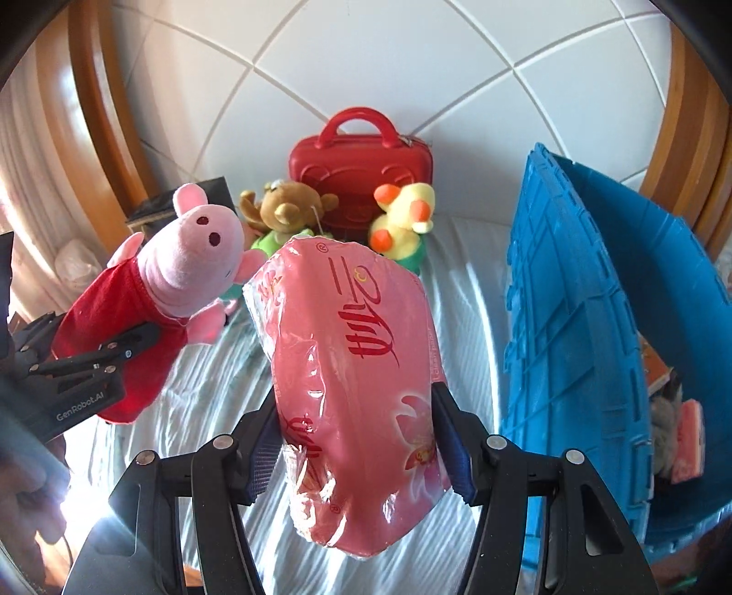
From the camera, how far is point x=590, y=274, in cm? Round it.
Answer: Somewhere near 19 cm.
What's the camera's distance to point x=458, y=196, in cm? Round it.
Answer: Depth: 69 cm.
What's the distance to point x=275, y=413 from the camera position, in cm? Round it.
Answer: It's 10 cm away.
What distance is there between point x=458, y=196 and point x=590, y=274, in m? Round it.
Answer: It comes to 0.57 m.
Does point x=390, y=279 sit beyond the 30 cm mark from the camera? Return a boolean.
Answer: false
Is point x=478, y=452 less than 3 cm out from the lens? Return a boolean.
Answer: false
